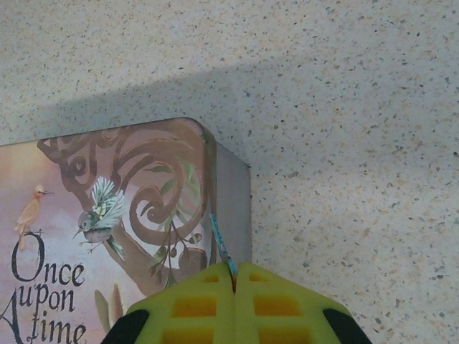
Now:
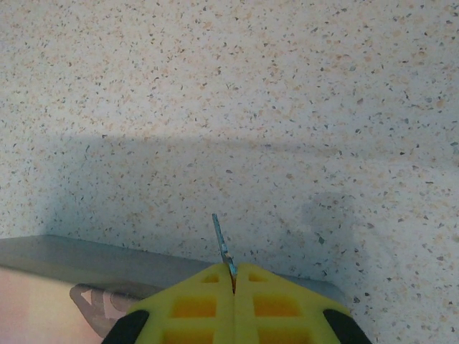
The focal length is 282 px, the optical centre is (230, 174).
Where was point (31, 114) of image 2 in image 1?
[33, 71]
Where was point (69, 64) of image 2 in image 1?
[61, 29]
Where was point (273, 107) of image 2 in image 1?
[207, 18]
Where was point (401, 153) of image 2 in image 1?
[294, 24]
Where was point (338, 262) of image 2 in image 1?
[260, 106]
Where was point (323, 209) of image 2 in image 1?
[247, 74]
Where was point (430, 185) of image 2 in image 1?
[315, 38]
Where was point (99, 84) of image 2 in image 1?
[84, 36]
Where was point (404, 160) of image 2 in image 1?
[296, 27]
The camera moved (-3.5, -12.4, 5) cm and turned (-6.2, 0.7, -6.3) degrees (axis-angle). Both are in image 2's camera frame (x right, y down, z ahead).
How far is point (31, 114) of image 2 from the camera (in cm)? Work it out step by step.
In image 1: (33, 71)
Lens distortion: small
With the camera's turn undone = (33, 71) rotated by (6.2, -0.7, 6.3) degrees = (32, 11)
Shift in y = 11 - 114 = -103 px
Pixels from centre = 11 - 174 = -163 px
Depth = (focal length × move down - pixels from centre × move ahead) / shift = (282 × (-12.4) - (-163) × 5) / (-103) = (-3496.8 - (-815)) / (-103) = -2681.8 / (-103) = 26.0 cm
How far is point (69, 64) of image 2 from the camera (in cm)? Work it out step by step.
In image 1: (61, 29)
Lens distortion: small
With the camera's turn undone = (61, 29) rotated by (6.2, -0.7, 6.3) degrees = (64, -33)
Shift in y = -33 - 64 = -97 px
Pixels from centre = -33 - 174 = -207 px
Depth = (focal length × move down - pixels from centre × move ahead) / shift = (282 × (-12.4) - (-207) × 5) / (-97) = (-3496.8 - (-1035)) / (-97) = -2461.8 / (-97) = 25.4 cm
